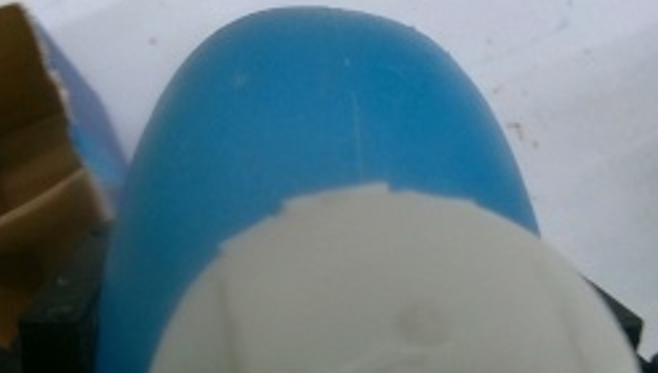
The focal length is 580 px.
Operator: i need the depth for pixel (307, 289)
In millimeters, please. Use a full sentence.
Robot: Looking through the camera, pixel (307, 289) is about 66 mm away.
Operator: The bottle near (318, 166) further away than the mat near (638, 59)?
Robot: no
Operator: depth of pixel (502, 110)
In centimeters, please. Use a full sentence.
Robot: In this image, the depth of pixel (502, 110) is roughly 48.1 cm.
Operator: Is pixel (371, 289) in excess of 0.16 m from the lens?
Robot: no
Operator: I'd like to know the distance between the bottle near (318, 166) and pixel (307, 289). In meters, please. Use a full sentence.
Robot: As the crow flies, the bottle near (318, 166) to pixel (307, 289) is 0.018 m.
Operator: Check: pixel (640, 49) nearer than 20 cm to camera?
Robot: no
